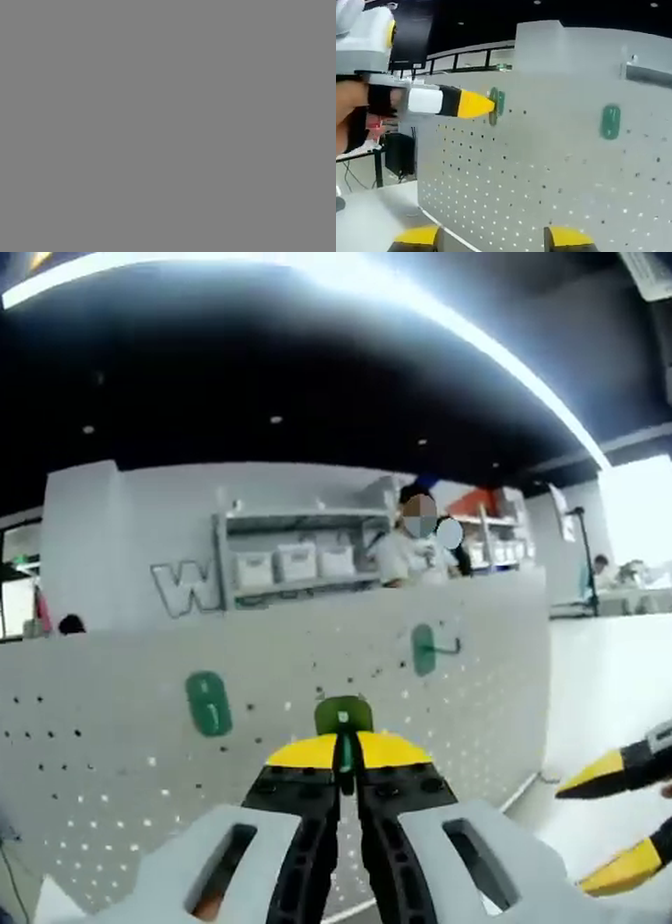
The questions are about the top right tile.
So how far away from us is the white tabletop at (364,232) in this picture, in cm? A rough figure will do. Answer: 30cm from the camera.
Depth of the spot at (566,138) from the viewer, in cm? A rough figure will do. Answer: 25cm, roughly.
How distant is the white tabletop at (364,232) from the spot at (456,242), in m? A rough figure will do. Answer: Approximately 0.23m.
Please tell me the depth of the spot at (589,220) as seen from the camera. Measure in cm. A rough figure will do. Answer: The spot at (589,220) sits about 23cm away.
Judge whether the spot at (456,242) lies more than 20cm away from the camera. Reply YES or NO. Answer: YES
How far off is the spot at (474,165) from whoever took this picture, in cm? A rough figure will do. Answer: 35cm or so.
